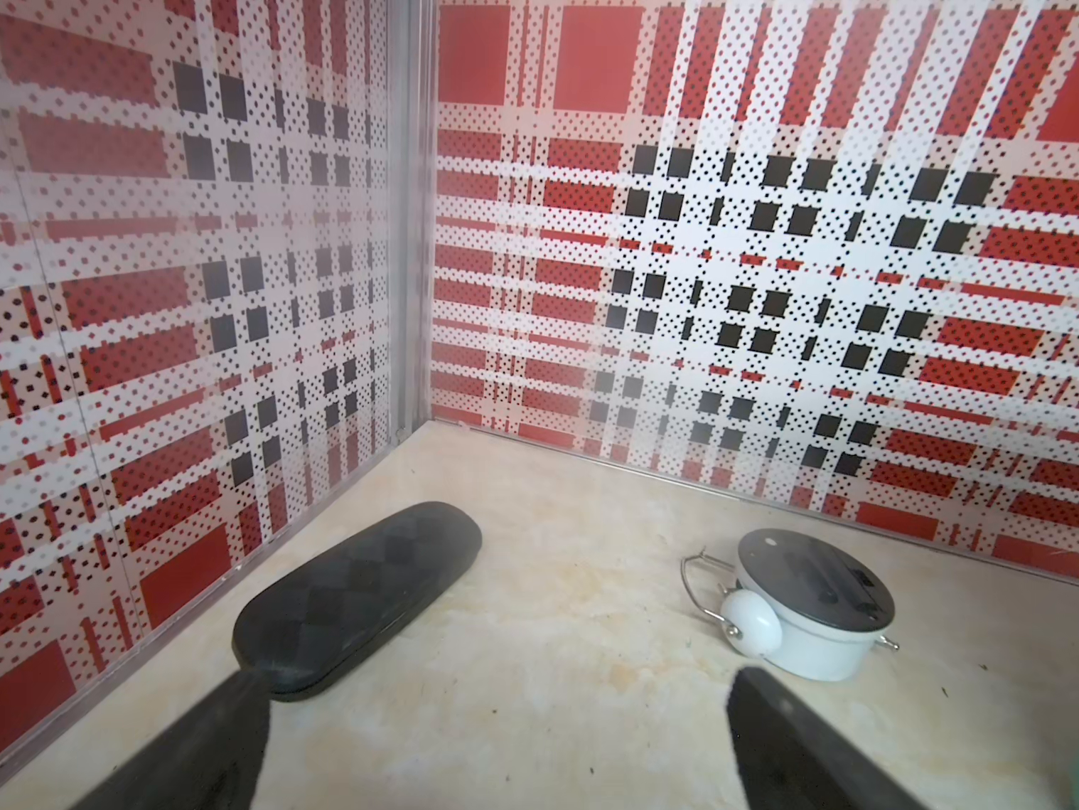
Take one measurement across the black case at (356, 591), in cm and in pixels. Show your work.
True size ≈ 6.0 cm
Opposite edges: (326, 552), (390, 636)
Size in pixels = sqrt((390 - 326)^2 + (636 - 552)^2) = 106 px
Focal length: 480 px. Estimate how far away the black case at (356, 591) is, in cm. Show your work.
Depth = focal length * true size / size in pixels = 480 * 6.0 / 106 = 27.2 cm
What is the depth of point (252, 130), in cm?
31.8
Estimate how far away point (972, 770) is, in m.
0.253
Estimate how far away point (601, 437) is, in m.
0.549
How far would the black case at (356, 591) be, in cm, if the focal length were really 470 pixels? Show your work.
Depth = focal length * true size / size in pixels = 470 * 6.0 / 106 = 26.6 cm
